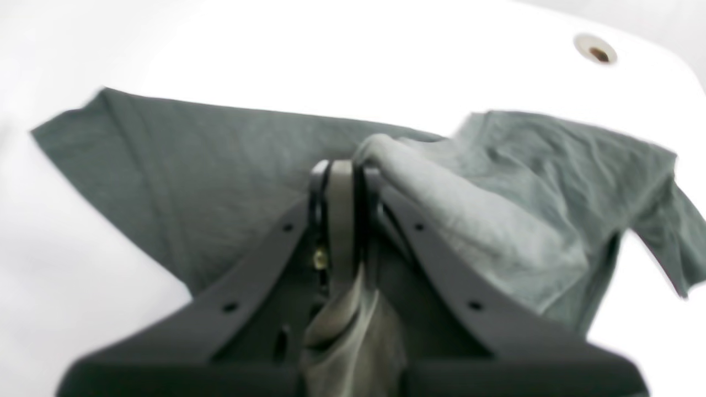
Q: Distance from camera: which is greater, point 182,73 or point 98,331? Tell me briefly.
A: Probably point 182,73.
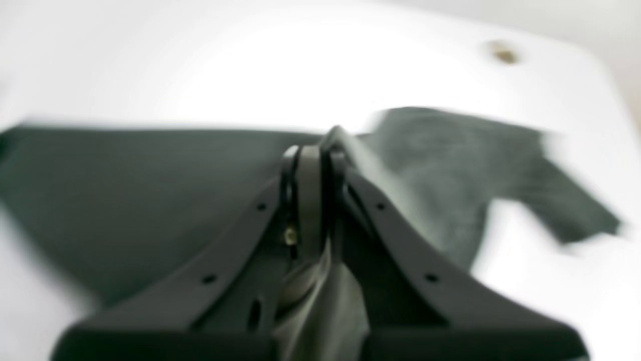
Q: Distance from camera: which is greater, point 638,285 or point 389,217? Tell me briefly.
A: Probably point 638,285.
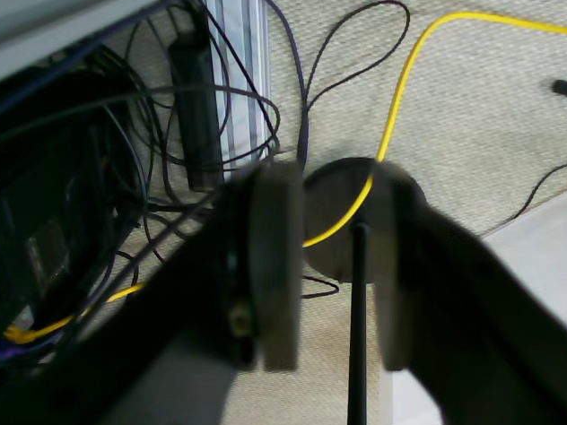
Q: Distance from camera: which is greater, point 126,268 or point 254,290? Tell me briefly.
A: Probably point 126,268.
